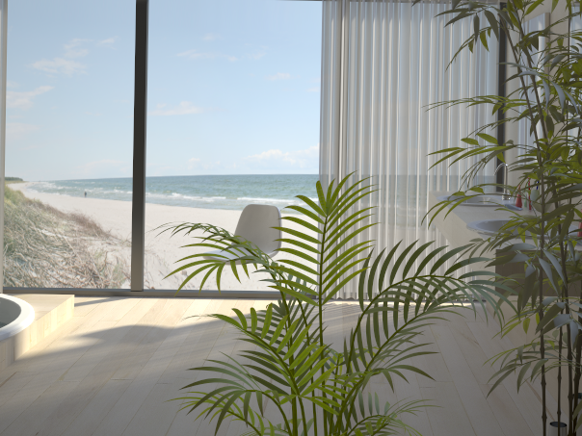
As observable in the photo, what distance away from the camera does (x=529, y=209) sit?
4.51 metres

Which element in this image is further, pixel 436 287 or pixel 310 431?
pixel 310 431

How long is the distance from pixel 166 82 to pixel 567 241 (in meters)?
14.2

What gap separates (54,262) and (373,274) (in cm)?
1427

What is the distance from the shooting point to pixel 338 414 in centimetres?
211

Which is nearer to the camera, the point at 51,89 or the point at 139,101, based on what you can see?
the point at 139,101

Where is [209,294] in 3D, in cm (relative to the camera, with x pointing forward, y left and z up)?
(596, 55, -51)

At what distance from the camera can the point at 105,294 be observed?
5996mm

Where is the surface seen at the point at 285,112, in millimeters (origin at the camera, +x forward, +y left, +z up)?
(16001, 101, 1993)

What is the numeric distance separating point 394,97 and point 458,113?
44cm

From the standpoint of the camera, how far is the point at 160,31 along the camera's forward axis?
15.7 metres

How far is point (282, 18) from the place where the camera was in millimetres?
15796

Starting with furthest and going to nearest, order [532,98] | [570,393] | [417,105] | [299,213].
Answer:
[299,213], [417,105], [532,98], [570,393]

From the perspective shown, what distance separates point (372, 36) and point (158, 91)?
1076 cm

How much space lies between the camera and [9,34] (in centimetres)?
1487

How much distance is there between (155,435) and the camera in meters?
3.51

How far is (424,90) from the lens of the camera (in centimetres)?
563

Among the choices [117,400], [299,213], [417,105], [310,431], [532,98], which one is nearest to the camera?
[310,431]

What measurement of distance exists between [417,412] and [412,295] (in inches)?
80.8

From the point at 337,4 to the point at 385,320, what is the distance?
3.80m

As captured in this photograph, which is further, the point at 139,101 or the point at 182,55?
the point at 182,55

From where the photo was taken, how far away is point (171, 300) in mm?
5876

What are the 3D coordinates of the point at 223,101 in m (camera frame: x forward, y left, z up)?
(15.99, 1.27, 2.19)
